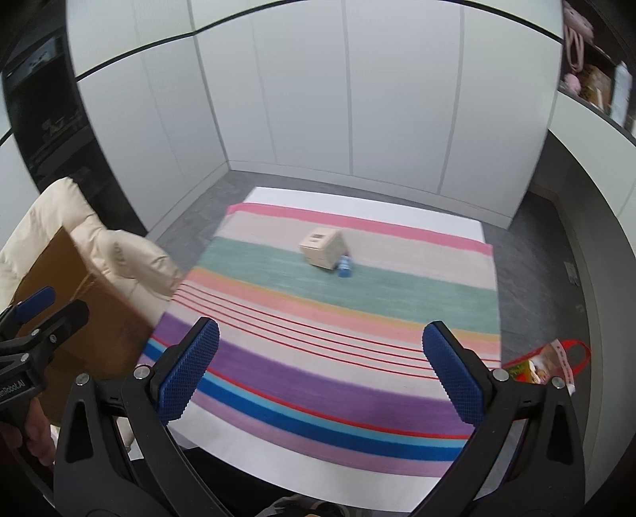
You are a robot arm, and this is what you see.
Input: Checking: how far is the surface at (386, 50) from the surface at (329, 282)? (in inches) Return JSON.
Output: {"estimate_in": 36.8}
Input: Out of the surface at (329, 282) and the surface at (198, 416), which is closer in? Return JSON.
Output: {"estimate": "surface at (198, 416)"}
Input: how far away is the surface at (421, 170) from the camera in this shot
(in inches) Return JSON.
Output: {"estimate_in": 41.6}
